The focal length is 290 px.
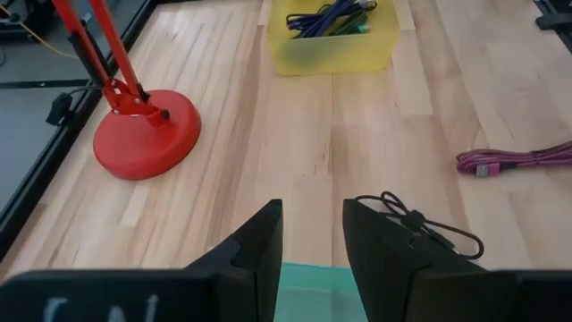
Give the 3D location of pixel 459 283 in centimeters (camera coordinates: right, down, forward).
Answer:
(2.7, 1.9, 4.5)

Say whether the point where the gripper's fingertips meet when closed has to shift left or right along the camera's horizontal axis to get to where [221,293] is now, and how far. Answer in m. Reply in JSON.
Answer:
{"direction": "left", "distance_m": 0.019}

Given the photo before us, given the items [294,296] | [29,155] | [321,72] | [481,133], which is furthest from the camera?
[29,155]

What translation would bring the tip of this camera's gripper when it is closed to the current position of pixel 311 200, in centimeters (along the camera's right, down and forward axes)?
(1.6, 2.3, 22.3)

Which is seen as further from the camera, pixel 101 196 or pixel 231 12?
pixel 231 12

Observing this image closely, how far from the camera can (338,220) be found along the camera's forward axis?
0.316 metres

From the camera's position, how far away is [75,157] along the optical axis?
41.8 centimetres

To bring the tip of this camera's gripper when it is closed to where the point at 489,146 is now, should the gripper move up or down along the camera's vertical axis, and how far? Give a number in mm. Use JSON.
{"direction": "up", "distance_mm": 40}

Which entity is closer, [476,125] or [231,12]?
[476,125]

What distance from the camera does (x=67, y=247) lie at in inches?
13.34

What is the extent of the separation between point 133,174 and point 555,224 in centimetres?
47.5

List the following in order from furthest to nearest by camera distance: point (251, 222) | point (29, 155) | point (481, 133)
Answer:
point (29, 155) → point (481, 133) → point (251, 222)

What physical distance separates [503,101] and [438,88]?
8.1 centimetres

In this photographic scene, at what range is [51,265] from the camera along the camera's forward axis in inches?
12.91

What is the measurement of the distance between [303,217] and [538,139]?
0.294 m

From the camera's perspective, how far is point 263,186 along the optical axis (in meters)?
0.352

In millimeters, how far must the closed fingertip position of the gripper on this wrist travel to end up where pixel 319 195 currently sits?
228

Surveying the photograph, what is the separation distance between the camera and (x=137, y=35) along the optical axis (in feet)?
1.914

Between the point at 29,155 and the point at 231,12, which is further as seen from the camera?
the point at 29,155

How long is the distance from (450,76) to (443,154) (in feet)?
0.466

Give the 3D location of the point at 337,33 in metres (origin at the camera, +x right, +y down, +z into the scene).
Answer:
(0.082, -0.218, 0.483)

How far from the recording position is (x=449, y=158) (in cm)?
34.0

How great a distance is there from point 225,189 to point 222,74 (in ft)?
0.725

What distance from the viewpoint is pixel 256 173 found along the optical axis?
0.364 m

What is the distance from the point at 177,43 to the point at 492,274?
2.021 feet

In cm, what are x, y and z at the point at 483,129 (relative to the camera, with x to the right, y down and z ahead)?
(24.2, -4.3, 35.7)

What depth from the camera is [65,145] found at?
1.394ft
